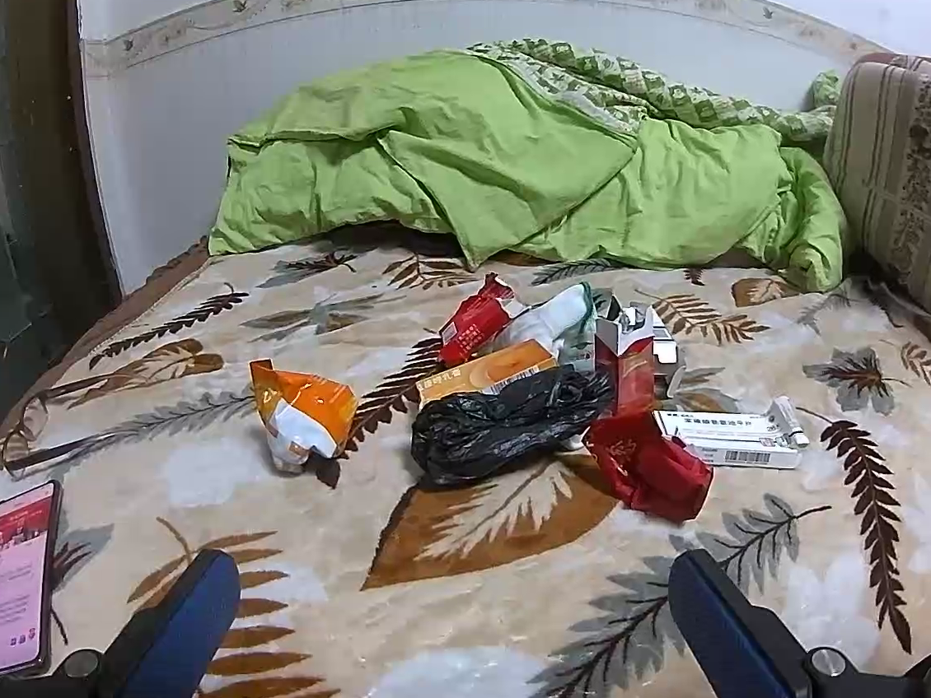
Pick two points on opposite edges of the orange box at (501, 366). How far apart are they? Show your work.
Physical size ≈ 9.8 cm
Opposite edges: (419, 394), (547, 351)
Size in the image = sqrt((547 - 419)^2 + (394 - 351)^2) = 135 px
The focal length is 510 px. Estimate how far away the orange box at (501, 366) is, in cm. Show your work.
Depth = focal length * physical size / size in the image = 510 * 9.8 / 135 = 37.0 cm
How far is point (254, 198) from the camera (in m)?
0.733
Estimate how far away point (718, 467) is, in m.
0.324
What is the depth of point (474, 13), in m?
0.796
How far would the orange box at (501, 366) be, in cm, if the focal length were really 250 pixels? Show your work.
Depth = focal length * physical size / size in the image = 250 * 9.8 / 135 = 18.1 cm
